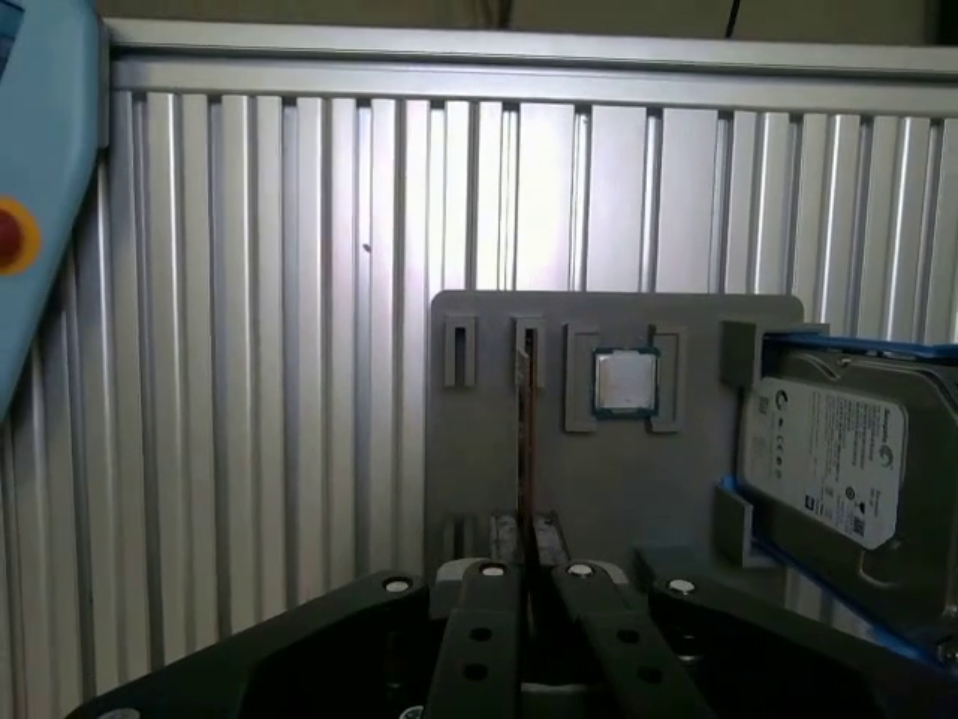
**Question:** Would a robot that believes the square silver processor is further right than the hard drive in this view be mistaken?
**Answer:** Yes

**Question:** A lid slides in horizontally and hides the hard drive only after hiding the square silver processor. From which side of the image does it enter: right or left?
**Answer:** Left

